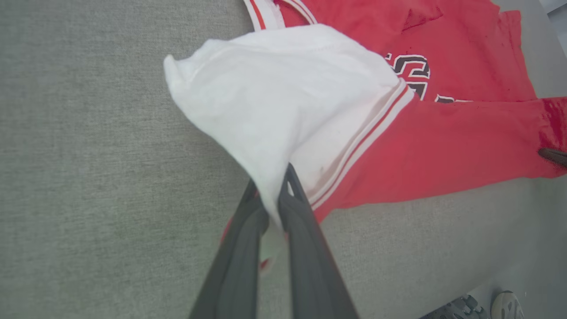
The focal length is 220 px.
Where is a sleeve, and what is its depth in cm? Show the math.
Location: (453, 147)
Edges: (431, 102), (448, 193)
Apparent span = √((448 - 431)² + (193 - 102)²) = 93 px
Real span ≈ 9.3 cm
Depth = focal length × real span / apparent span = 220 × 9.3 / 93 = 22.0 cm
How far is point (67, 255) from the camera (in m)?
0.120
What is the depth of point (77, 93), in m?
0.135
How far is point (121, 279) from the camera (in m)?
0.128
